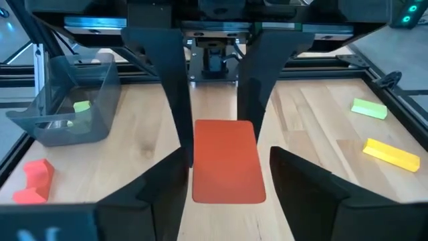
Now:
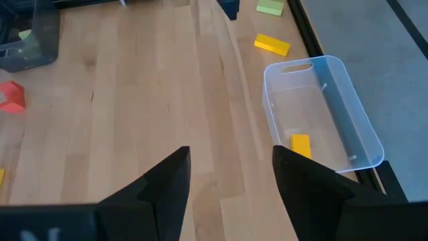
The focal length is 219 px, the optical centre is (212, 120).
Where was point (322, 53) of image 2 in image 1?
out of view
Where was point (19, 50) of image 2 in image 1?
[67, 123]
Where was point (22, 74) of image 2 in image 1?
[59, 151]
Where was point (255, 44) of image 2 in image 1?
[365, 150]
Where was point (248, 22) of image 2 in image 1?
[345, 122]
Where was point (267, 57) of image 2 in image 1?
[386, 171]
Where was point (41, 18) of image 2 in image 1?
[106, 90]
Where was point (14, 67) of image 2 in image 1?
[52, 141]
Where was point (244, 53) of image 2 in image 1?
[352, 161]
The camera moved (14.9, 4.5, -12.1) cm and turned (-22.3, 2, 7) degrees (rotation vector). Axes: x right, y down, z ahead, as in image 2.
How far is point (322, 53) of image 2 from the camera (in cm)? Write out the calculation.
In image 1: out of view, so can't triangulate
Depth ≈ 45.8 cm
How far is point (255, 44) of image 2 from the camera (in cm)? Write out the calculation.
In image 1: (365, 150)
Lens distortion: small
With the camera's turn undone = (365, 150) rotated by (22.3, -2, -7) degrees = (357, 45)
Shift in x = 357 - 255 = 102 px
Pixels from centre = 357 - 212 = 145 px
Depth = (focal length × move right - pixels from centre × move ahead) / shift = (219 × 14.9 - 145 × (-12.1)) / 102 = (3263.1 - (-1754.5)) / 102 = 5017.6 / 102 = 49.2 cm
